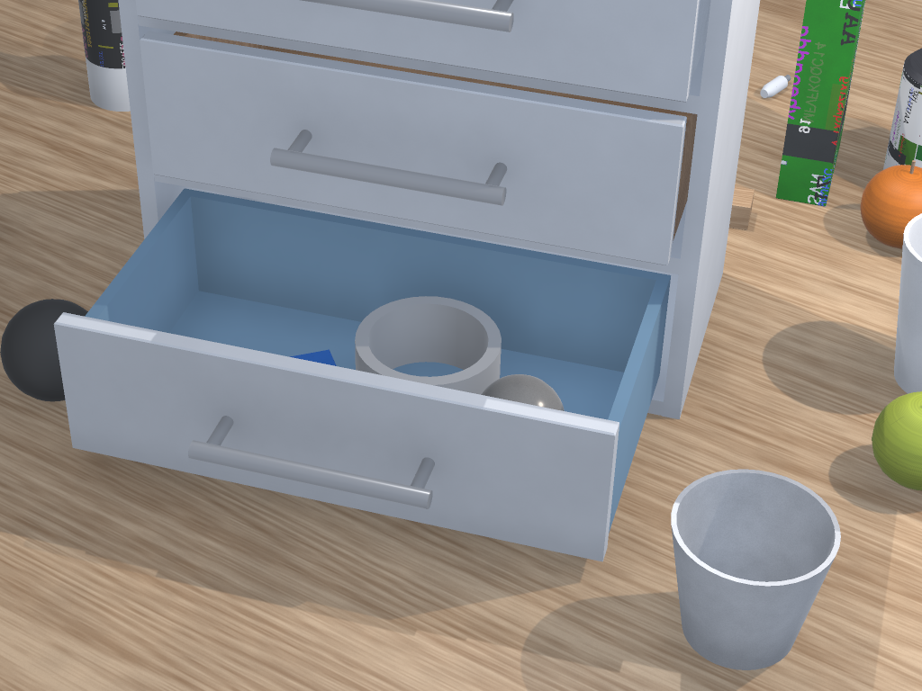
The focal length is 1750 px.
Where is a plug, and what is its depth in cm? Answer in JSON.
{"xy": [774, 86], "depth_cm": 147.8}
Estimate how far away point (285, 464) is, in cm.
99.9
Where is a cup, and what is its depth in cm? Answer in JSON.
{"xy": [754, 547], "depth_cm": 100.4}
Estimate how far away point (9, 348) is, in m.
1.110
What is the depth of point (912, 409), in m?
1.068
